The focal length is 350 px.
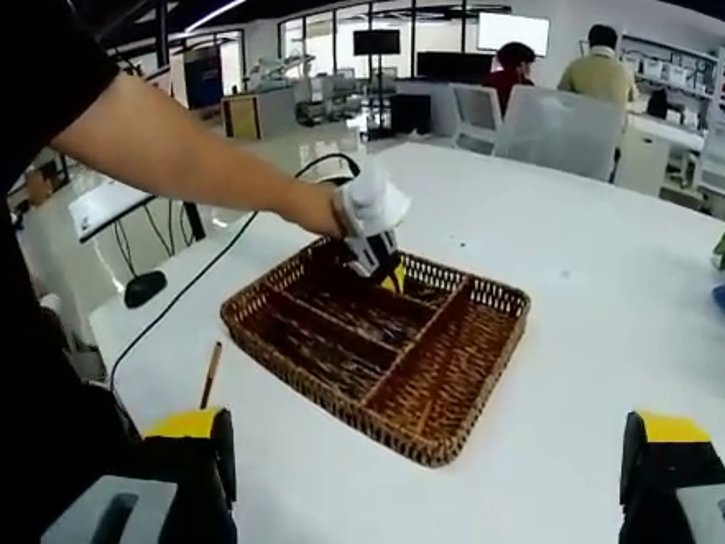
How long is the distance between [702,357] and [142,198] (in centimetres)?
106.3

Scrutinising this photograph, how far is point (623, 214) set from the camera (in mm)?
761

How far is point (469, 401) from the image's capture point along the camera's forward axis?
35.5cm

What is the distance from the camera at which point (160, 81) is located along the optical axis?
1.947 ft

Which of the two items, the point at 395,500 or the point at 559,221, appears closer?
the point at 395,500

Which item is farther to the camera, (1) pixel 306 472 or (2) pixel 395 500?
(1) pixel 306 472

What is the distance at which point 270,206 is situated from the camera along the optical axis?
0.395 m

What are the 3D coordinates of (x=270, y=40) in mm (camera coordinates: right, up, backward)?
(-2052, 4541, -5658)

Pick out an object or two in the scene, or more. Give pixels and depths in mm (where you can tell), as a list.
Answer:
- pencil-like stick (211, 373): 424 mm
- cable (180, 295)
- basket (444, 413): 347 mm

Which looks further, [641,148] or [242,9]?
[242,9]

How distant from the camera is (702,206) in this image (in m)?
1.603

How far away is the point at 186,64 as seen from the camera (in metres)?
5.248

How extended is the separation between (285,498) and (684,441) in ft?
1.078

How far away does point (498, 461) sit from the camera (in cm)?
29.3

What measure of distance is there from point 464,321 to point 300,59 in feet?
19.989

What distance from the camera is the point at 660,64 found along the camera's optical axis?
275.6 centimetres

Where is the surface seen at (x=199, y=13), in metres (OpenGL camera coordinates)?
(-3.394, 4.768, -4.723)

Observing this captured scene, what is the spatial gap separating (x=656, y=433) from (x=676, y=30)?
5690mm
